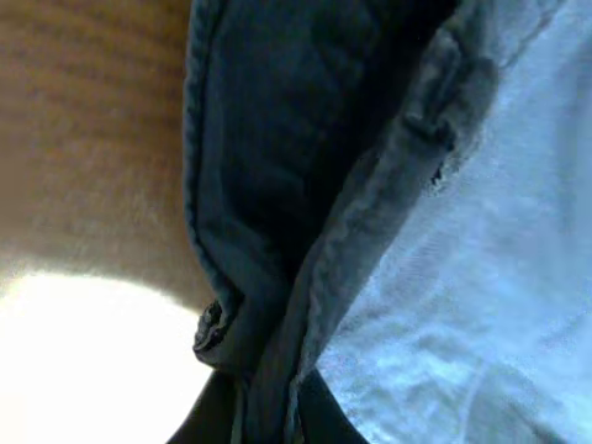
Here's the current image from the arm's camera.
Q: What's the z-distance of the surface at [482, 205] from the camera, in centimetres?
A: 12.6
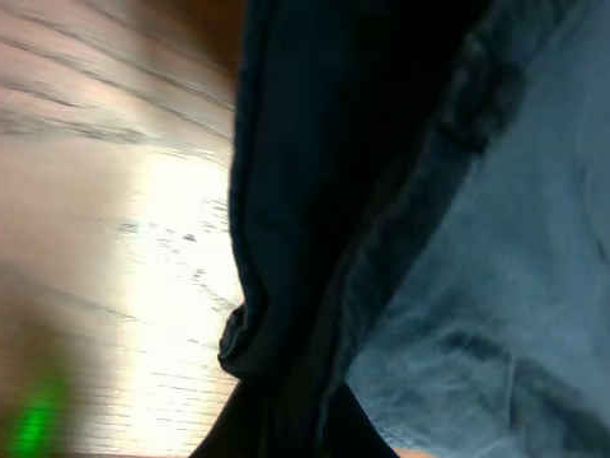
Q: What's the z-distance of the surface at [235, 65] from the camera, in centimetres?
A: 10.5
